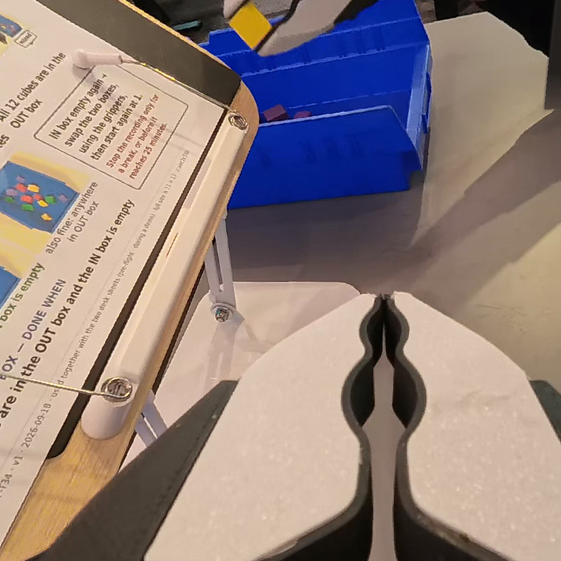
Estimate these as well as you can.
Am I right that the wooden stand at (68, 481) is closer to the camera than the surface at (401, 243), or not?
yes
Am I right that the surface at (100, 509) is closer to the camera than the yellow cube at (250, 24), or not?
yes
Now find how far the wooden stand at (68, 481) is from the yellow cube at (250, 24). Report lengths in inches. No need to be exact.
12 in
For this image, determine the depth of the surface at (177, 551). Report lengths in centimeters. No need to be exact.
6 cm
